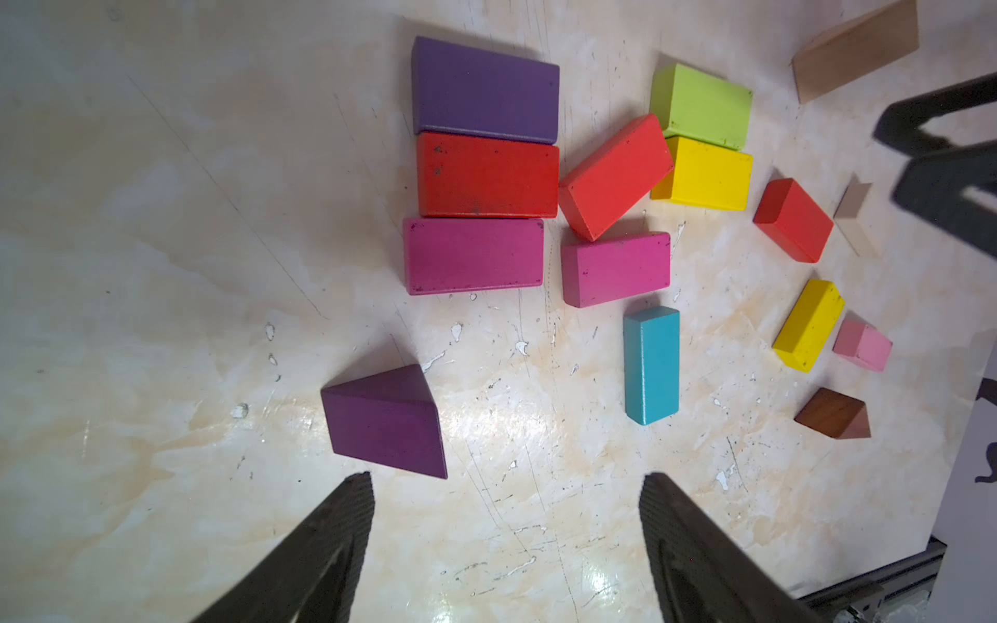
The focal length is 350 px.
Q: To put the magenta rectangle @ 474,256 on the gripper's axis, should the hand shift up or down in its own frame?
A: You'd move up.
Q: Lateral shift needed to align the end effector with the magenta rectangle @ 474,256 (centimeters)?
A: Something like 1.1 cm left.
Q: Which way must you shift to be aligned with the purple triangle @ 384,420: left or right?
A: left
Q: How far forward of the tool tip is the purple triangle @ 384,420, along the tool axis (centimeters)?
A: 3.7 cm along the approach axis.
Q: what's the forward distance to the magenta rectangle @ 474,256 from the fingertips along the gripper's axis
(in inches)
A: About 3.0 in along the axis.
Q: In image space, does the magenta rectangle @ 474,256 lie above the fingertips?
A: Yes.
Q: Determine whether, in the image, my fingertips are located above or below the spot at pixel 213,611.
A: In the image, the fingertips are above the spot at pixel 213,611.
